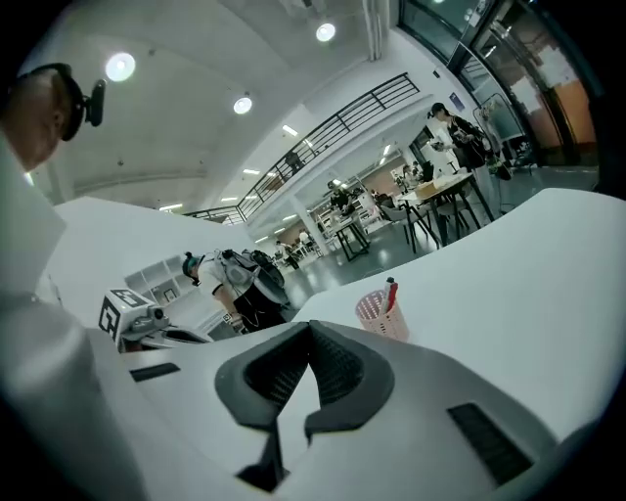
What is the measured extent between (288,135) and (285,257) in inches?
182.01

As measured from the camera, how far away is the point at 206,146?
4.044m

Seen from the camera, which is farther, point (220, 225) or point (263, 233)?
point (263, 233)

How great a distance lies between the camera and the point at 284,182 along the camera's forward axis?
485.8 centimetres

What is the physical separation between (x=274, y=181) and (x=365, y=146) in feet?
10.925

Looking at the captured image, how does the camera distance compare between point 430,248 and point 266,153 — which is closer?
point 430,248

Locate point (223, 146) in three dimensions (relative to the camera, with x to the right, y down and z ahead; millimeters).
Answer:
(-3160, -3737, 4303)

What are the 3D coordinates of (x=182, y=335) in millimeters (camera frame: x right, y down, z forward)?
(-204, 138, 172)

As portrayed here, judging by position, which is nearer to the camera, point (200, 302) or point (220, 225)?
point (200, 302)

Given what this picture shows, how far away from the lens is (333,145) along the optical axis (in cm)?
375.1

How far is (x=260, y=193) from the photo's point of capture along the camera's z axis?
5337 millimetres

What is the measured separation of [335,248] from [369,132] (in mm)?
3710

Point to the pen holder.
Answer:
(377, 316)

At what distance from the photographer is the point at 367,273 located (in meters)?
2.258

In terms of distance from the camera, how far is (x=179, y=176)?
4516mm

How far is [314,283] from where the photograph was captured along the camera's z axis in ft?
10.488

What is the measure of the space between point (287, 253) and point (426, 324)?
16.804 ft

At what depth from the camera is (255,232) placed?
577.7 cm
